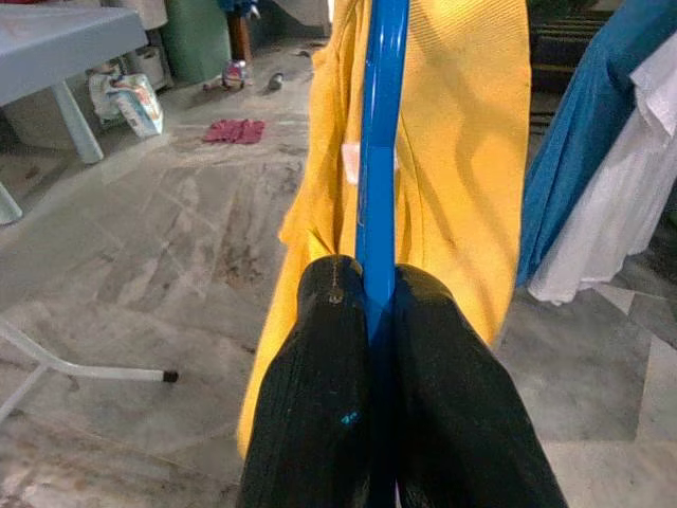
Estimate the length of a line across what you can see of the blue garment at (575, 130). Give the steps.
Real size ≈ 11.3 cm
Edges: (555, 119), (609, 148)
Size in pixels = √((609 − 555)² + (148 − 119)²) = 61 px
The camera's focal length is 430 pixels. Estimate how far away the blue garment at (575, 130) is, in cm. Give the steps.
Depth = focal length × real size / size in pixels = 430 × 11.3 / 61 = 79.7 cm
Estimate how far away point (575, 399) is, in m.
0.902
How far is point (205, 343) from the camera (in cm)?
99.7
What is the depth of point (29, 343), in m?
0.801
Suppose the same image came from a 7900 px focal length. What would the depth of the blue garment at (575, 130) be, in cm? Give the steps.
Depth = focal length × real size / size in pixels = 7900 × 11.3 / 61 = 1463.4 cm
